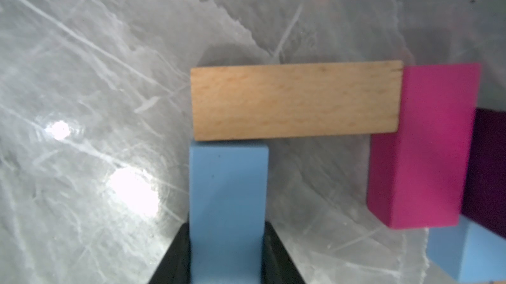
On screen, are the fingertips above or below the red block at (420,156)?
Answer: Below
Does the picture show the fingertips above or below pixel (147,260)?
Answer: Above
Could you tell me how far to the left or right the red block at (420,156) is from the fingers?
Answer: Right: 7.1 centimeters
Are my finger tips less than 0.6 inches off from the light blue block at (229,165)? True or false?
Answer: False
